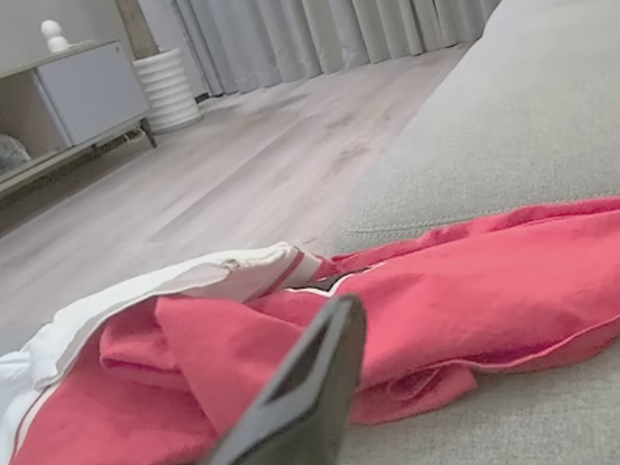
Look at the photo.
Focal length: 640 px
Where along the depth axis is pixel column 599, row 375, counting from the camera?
approx. 24.2 cm
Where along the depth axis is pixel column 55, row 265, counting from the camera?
approx. 200.6 cm
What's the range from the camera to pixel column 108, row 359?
approx. 30.2 cm
